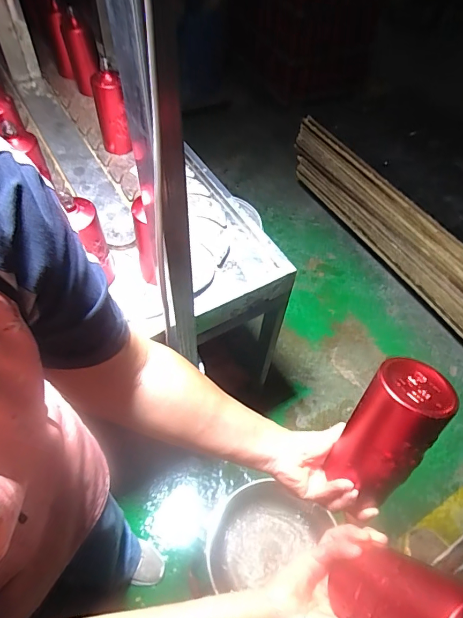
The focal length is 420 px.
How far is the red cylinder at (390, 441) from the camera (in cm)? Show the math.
Edge pixels: (446, 379), (356, 503)
True size: about 17.3 cm
Apparent size = sqrt((446 - 356)^2 + (503 - 379)^2) = 153 px
Depth = focal length * true size / apparent size = 420 * 17.3 / 153 = 47.5 cm
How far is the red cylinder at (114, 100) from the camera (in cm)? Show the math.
Edge pixels: (101, 58), (119, 155)
True size: about 23.9 cm
Apparent size = sqrt((119 - 101)^2 + (155 - 58)^2) = 99 px
Depth = focal length * true size / apparent size = 420 * 23.9 / 99 = 101.4 cm
